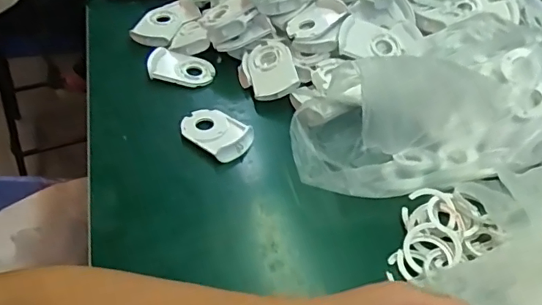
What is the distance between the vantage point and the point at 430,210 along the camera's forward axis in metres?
0.477

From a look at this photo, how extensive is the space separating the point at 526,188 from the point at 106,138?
1.441 feet

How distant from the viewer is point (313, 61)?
631 mm

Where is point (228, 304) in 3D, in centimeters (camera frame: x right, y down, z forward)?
(-3.0, 10.8, 34.6)

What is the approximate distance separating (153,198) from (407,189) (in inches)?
10.23

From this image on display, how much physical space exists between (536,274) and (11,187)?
1.237 m

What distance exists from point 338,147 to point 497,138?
17.3 cm

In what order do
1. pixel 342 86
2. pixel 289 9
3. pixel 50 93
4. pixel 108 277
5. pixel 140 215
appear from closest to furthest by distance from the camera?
pixel 108 277, pixel 140 215, pixel 342 86, pixel 289 9, pixel 50 93

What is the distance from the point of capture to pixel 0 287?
348mm

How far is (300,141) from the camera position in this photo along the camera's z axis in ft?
1.753

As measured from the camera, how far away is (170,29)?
2.314 ft

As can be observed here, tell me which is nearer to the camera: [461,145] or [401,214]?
[401,214]

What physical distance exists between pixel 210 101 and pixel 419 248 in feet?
1.003

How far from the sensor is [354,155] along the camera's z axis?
21.81 inches

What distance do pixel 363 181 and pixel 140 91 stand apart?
30.8 cm

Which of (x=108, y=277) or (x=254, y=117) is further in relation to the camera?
(x=254, y=117)

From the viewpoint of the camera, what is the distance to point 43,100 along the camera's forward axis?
1833mm

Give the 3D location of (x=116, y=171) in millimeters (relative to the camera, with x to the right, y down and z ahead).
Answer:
(-164, 20, 517)

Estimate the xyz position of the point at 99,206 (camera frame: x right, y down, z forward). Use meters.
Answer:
(-0.172, 0.054, 0.487)

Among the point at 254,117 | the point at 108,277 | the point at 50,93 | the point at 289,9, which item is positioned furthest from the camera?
the point at 50,93

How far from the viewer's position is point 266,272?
444mm

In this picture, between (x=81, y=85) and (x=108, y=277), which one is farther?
(x=81, y=85)

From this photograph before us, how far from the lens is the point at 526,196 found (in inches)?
18.24
